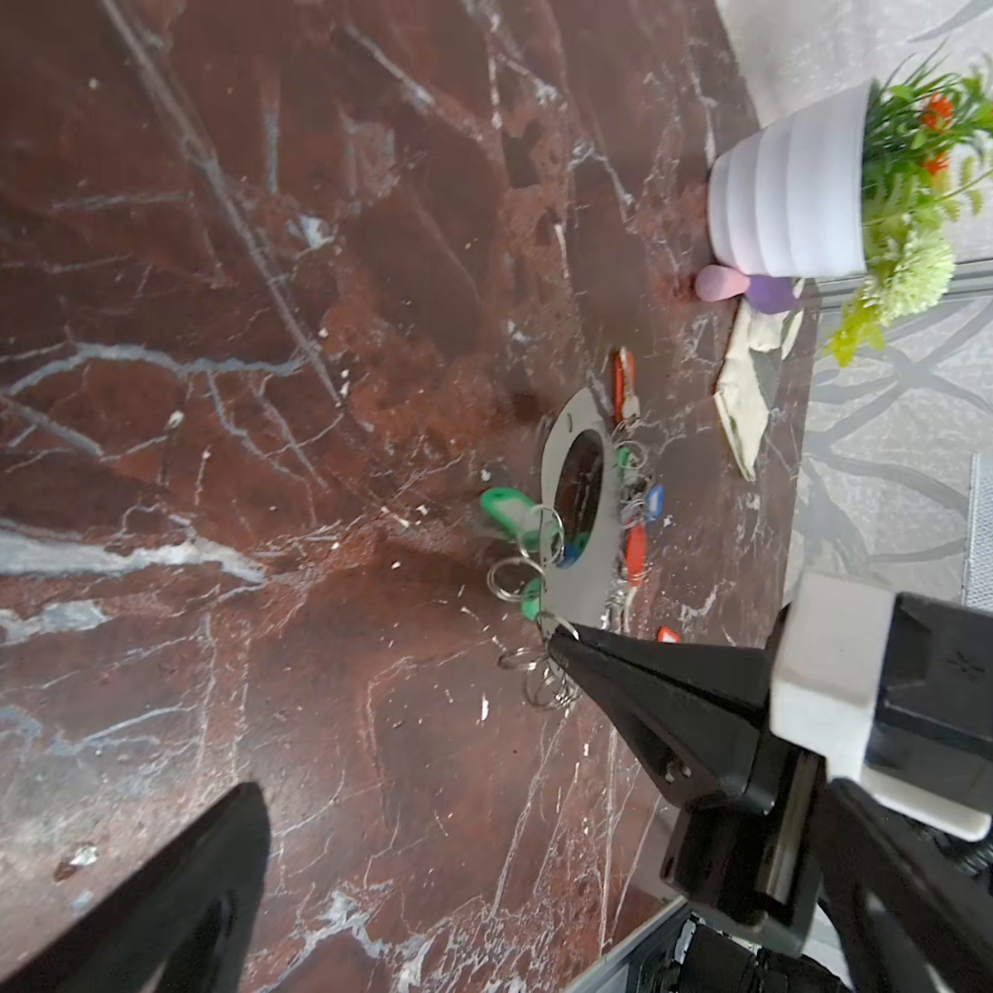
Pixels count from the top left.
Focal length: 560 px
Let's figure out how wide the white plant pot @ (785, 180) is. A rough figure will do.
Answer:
12cm
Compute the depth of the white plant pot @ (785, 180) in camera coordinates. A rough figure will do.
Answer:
42cm
